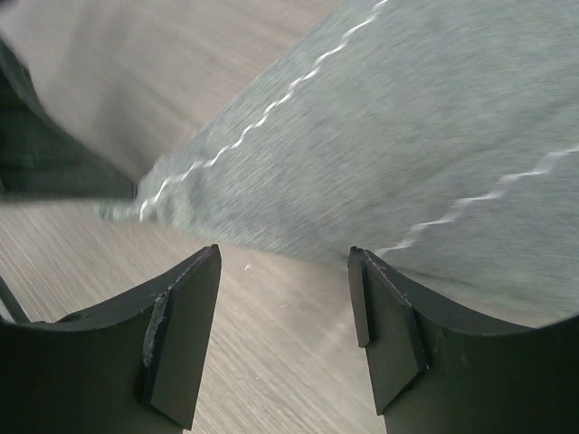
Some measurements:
Q1. In terms of distance to the camera, which is greater: the point at column 326, row 25 or the point at column 345, row 402?
A1. the point at column 326, row 25

Q2. Which object, the point at column 282, row 302 or the point at column 213, row 124, has more distance to the camera?
A2. the point at column 213, row 124

Q3. Depth to the point at column 278, row 107, please. Report lengths in m.
A3. roughly 0.234 m

Q4. Estimate the camera's range to the point at column 304, row 300. Report lengths in m.
A4. roughly 0.213 m

